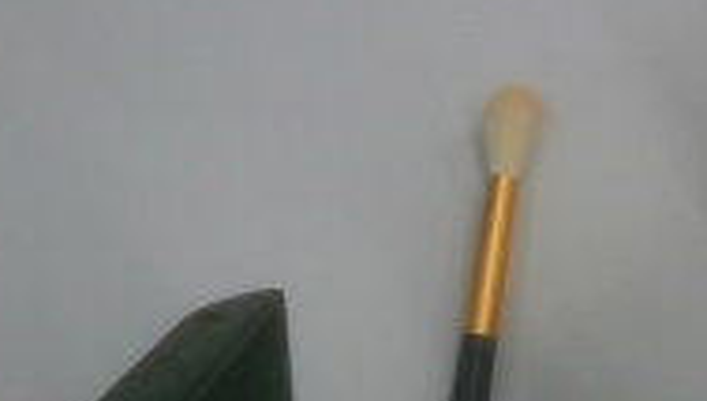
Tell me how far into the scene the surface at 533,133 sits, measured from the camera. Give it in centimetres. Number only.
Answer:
18.3
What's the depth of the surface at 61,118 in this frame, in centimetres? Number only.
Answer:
20.4
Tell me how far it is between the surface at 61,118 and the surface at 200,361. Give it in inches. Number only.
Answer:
5.4
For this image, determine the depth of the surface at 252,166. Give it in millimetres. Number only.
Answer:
194
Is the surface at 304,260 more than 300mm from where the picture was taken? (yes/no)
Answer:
no
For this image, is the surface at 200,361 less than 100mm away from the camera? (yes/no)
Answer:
yes
